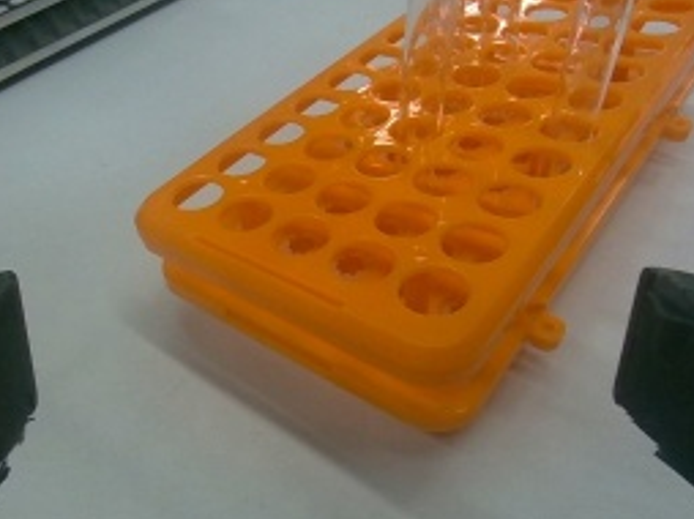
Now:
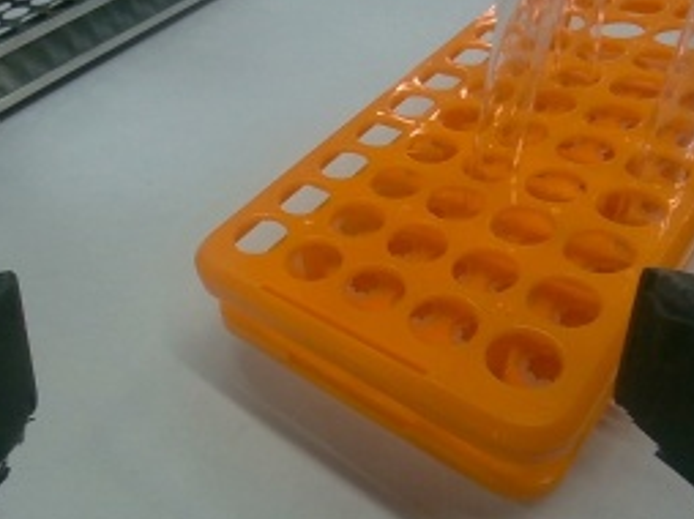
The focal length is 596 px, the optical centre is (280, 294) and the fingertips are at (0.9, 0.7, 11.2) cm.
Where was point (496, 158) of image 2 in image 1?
[422, 123]
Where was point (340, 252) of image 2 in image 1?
[271, 207]
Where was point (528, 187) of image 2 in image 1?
[450, 147]
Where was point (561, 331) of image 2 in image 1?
[469, 267]
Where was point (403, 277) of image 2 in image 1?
[327, 226]
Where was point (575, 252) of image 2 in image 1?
[487, 201]
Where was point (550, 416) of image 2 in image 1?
[453, 339]
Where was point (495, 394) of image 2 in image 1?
[405, 322]
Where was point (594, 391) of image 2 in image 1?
[495, 318]
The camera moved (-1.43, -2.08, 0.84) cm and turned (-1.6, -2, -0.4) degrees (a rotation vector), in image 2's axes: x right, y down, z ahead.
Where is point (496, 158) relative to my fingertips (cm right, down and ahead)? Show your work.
In image 1: (422, 123)
Lens distortion: small
Without the rotation = (422, 123) rotated by (1.6, 2, 0.4) degrees = (447, 104)
Disparity in y = 104 - 158 = -54 px
Pixels from centre = 104 - 294 = -190 px
Depth = (focal length * move down - pixels from centre * move ahead) / disparity = (596 * (-2.08) - (-190) * 0.84) / (-54) = (-1239.68 - (-159.6)) / (-54) = -1080.08 / (-54) = 20.0 cm
Right of the camera = (x - centre x) * depth / focal length = (496 - 280) * 20.0 / 596 = 7.2 cm
Down from the camera = (y - centre y) * depth / focal length = (158 - 294) * 20.0 / 596 = -4.6 cm
From the fingertips = (right, down, depth) - fingertips = (7.2, -4.6, 20.0) - (0.9, 0.7, 11.2) = (6.3, -5.3, 8.8) cm
Would closing now pinch that exact spot? no
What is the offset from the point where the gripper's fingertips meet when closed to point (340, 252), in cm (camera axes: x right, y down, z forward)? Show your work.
In image 1: (271, 207)
Lens distortion: small
Without the rotation = (271, 207) rotated by (1.6, 2, 0.4) degrees = (292, 190)
Disparity in y = 190 - 252 = -62 px
Pixels from centre = 190 - 294 = -104 px
Depth = (focal length * move down - pixels from centre * move ahead) / disparity = (596 * (-2.08) - (-104) * 0.84) / (-62) = (-1239.68 - (-87.36)) / (-62) = -1152.32 / (-62) = 18.6 cm
Right of the camera = (x - centre x) * depth / focal length = (340 - 280) * 18.6 / 596 = 1.9 cm
Down from the camera = (y - centre y) * depth / focal length = (252 - 294) * 18.6 / 596 = -1.3 cm
From the fingertips = (right, down, depth) - fingertips = (1.9, -1.3, 18.6) - (0.9, 0.7, 11.2) = (1.0, -2.0, 7.4) cm
Would closing now pinch that exact spot? no
